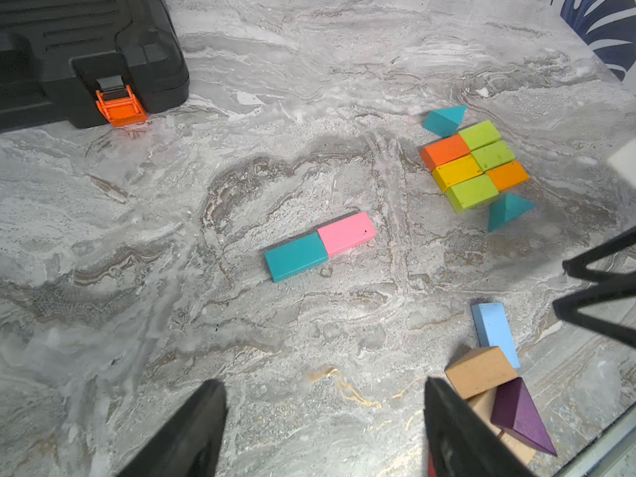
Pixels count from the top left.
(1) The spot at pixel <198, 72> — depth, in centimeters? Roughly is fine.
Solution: 38
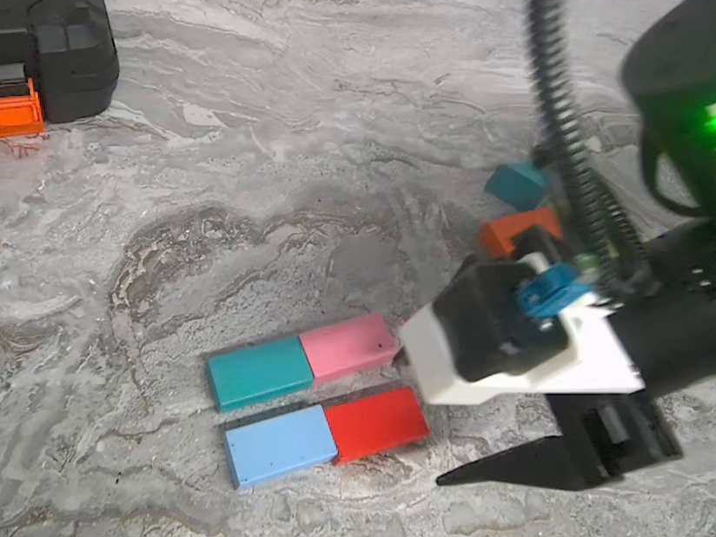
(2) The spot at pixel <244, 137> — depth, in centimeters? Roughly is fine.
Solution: 45
